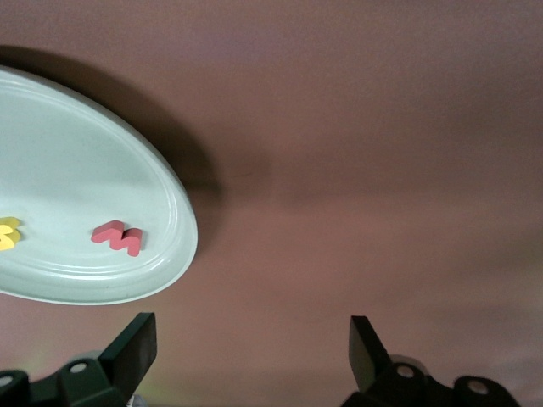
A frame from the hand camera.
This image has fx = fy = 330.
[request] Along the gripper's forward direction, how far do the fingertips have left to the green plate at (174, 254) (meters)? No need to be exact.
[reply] 0.08 m
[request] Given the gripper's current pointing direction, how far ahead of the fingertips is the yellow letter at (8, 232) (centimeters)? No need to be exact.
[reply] 7 cm
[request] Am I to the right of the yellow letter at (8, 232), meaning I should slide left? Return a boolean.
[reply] True
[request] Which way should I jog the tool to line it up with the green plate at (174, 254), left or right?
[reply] Left
